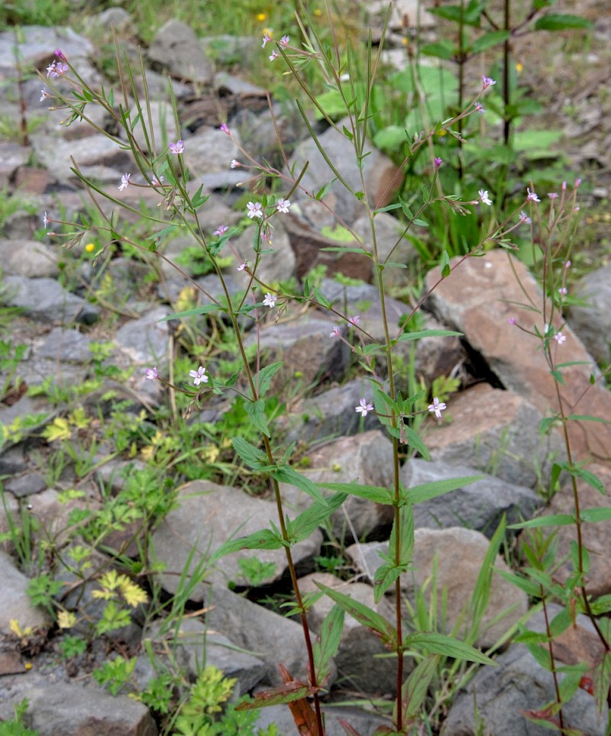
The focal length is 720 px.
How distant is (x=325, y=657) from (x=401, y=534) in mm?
328

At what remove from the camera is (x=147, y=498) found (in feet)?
7.13

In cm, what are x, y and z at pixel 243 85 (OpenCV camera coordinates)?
(-46, -207, 525)

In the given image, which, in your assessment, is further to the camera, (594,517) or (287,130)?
(287,130)

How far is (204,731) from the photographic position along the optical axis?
68.2 inches

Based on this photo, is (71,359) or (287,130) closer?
(71,359)

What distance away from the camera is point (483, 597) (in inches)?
80.4

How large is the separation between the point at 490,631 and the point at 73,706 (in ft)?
3.84

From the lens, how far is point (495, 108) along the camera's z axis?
3426 mm

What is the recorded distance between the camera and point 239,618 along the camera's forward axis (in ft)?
6.79

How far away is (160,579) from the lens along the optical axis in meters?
2.13

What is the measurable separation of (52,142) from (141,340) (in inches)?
81.5

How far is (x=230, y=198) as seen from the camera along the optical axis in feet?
13.2

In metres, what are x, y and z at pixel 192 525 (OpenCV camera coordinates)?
(-0.36, 0.51, 2.30)

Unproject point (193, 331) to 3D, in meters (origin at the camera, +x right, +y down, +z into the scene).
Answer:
(-0.47, -0.15, 3.04)

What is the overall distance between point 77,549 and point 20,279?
160 centimetres

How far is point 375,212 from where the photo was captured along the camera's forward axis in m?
1.30

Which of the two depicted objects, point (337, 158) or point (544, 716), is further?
point (337, 158)

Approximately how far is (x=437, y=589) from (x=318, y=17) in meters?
5.28

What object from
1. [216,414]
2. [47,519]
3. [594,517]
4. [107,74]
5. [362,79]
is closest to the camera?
[594,517]

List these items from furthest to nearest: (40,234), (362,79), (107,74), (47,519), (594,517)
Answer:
1. (107,74)
2. (362,79)
3. (40,234)
4. (47,519)
5. (594,517)

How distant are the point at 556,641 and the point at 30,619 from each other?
1458mm

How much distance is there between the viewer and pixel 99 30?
18.1ft
